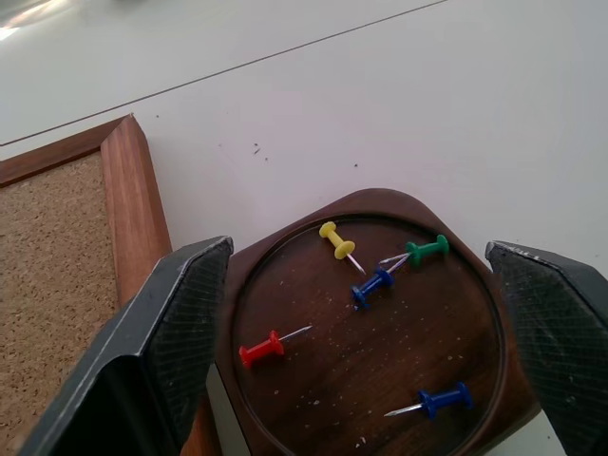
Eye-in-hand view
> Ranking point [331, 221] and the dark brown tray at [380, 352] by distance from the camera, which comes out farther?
Point [331, 221].
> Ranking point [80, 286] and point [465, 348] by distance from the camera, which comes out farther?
Point [80, 286].
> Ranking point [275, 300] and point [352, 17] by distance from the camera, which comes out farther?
Point [352, 17].
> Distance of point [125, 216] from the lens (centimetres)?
About 15.3cm.
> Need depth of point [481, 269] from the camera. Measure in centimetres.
About 13.4cm.
